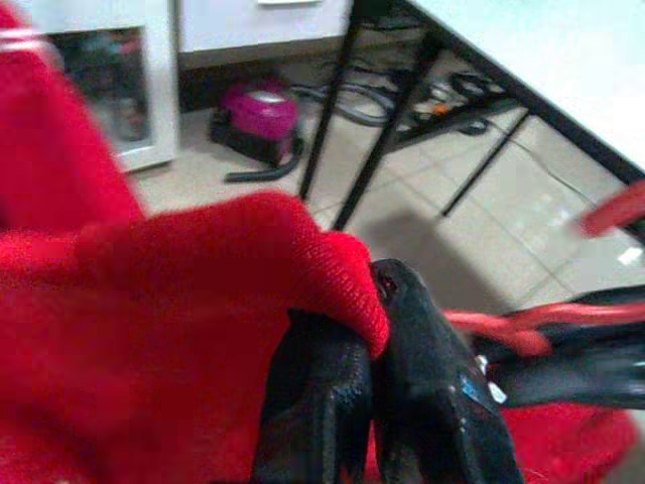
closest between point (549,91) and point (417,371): point (417,371)
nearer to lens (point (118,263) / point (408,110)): point (118,263)
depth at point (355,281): 6.4cm
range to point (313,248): 6.3cm
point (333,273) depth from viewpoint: 6.3cm
